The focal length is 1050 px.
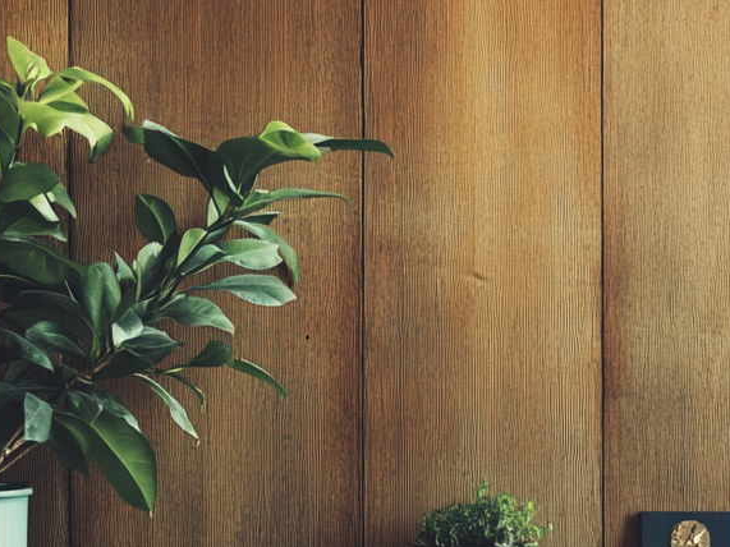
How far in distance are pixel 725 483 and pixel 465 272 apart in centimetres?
51

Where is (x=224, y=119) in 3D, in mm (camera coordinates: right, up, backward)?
(-218, 235, -1621)

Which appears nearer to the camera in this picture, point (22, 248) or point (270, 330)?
point (22, 248)

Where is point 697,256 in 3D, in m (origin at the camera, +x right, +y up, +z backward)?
(0.51, 0.02, -1.62)

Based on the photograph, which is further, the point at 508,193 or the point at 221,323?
the point at 508,193

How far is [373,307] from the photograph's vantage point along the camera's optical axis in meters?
1.60

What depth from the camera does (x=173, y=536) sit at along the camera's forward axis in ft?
5.08

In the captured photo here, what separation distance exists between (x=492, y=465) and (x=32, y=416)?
0.70m

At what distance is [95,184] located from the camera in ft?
5.22

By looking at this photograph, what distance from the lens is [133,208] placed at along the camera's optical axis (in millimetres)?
1600

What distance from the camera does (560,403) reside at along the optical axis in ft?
5.24

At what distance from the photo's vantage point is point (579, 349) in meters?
1.61

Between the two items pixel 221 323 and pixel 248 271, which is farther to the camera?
pixel 248 271

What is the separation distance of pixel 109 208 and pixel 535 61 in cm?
69

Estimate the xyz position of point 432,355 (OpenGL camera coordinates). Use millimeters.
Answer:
(102, -128, -1597)

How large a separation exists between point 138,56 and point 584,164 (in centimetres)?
70

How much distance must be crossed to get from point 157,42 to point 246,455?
647 millimetres

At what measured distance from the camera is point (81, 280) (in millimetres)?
1315

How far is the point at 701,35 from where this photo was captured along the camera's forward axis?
1.65 metres

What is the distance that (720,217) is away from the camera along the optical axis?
1631 millimetres

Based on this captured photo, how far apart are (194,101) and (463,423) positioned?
2.11 feet
